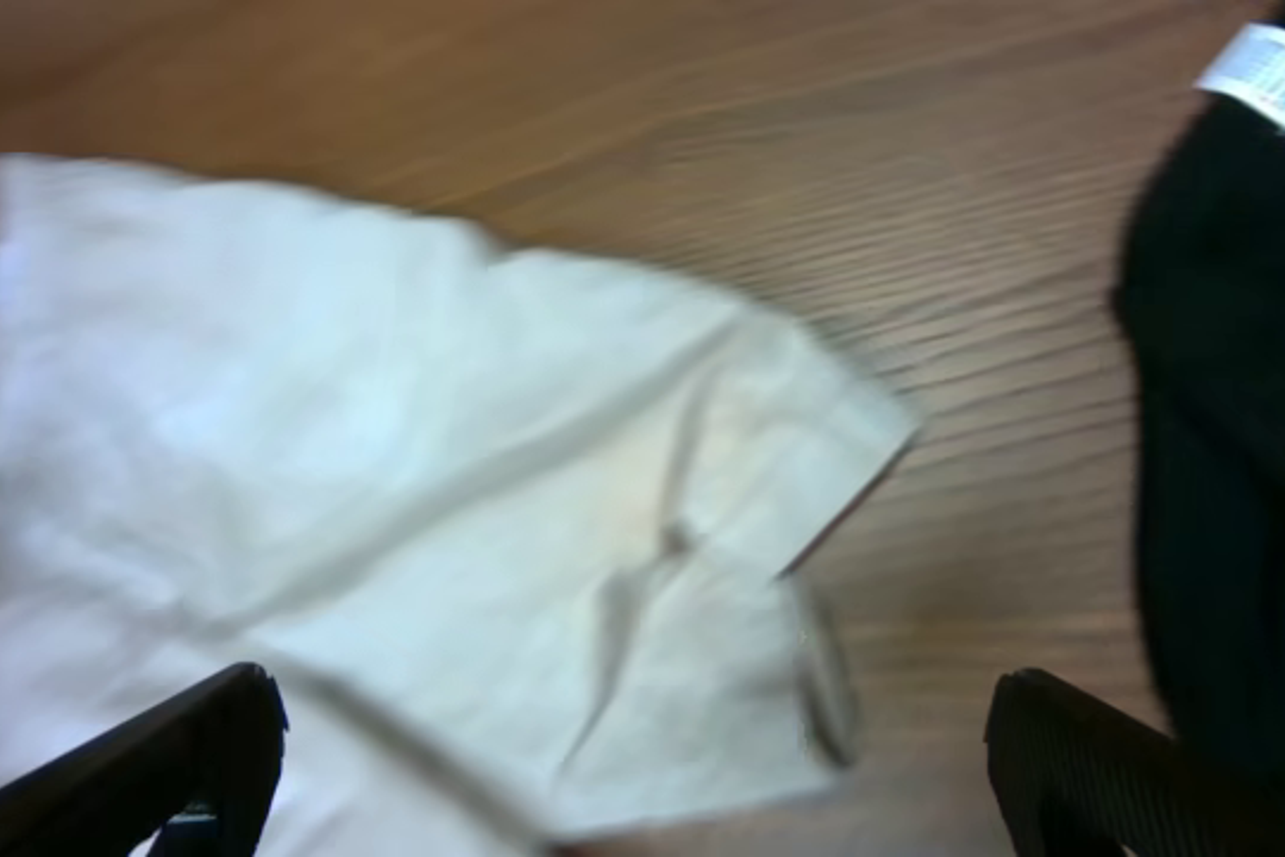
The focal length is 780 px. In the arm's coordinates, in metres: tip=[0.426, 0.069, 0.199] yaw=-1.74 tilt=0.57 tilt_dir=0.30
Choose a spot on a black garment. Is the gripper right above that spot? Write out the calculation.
Black garment: pixel (1262, 265)
Where the gripper would land: (789, 558)
Gap right in the picture ≈ 0.151 m
Gap up in the picture ≈ 0.098 m
Picture right, in the arm's axes = (cos(yaw), sin(yaw)) = (cos(-1.74), sin(-1.74)) = (-0.168, -0.986)
Picture up, in the arm's axes = (-sin(yaw), cos(yaw)) = (0.986, -0.168)
Move = gap right × picture right + gap up × picture up = 0.151 × (-0.168, -0.986) + 0.098 × (0.986, -0.168) = (0.071, -0.165) m
New position = tip + move = (0.426, 0.069) + (0.071, -0.165) = (0.497, -0.096) m
Length of the move = √(0.071² + (-0.165)²) = 0.180 m
Lined up (within 0.02 m)? 0.180 ≥ 0.02, so no
